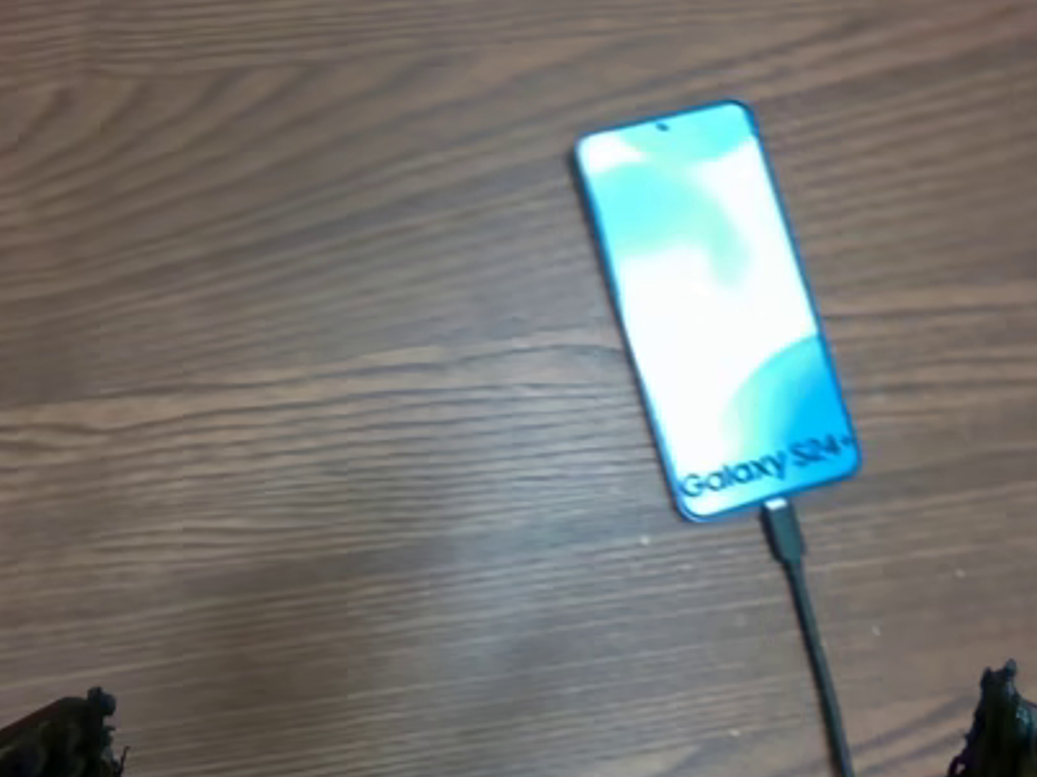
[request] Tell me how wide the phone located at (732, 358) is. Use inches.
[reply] 3 inches or so.
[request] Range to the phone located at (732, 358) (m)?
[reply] It's roughly 0.32 meters from the lens.
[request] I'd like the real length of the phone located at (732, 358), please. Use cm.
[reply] I'd say 16 centimeters.
